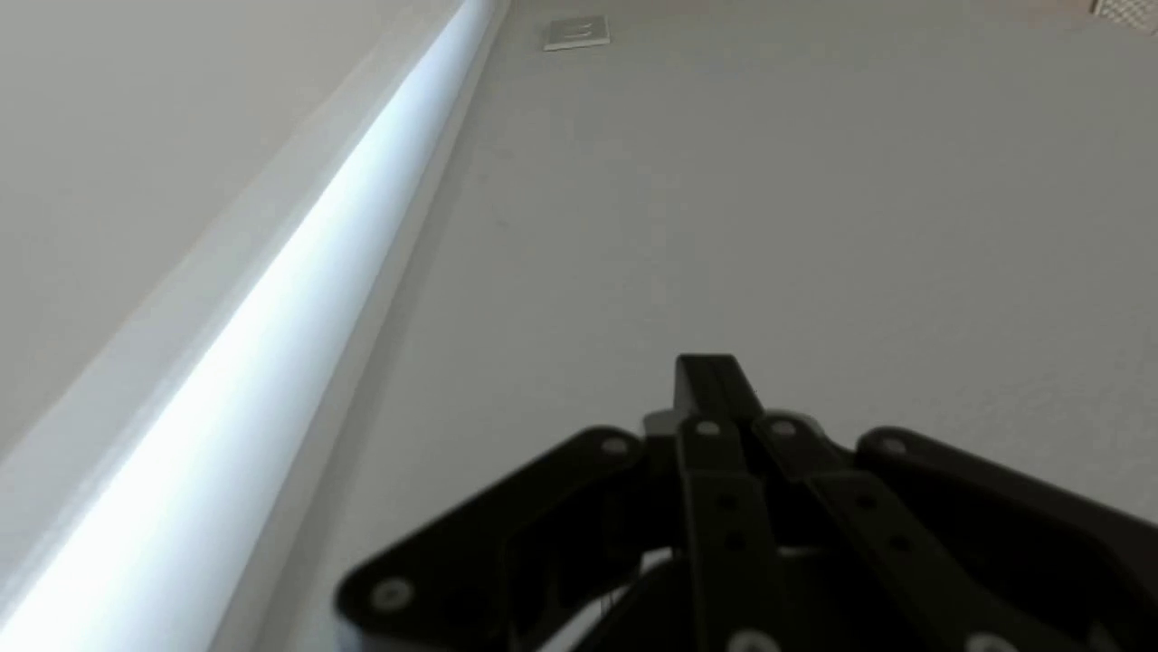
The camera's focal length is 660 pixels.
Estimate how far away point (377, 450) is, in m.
0.28
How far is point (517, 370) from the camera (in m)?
0.31
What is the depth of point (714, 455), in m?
0.12
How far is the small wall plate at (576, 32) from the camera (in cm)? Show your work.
Real size ≈ 7.3 cm
Edge pixels: (543, 37), (607, 29)
Size in the image = √((607 − 543)² + (37 − 29)²) = 64 px
Distance = focal length × real size / size in the image = 660 × 7.3 / 64 = 75.3 cm
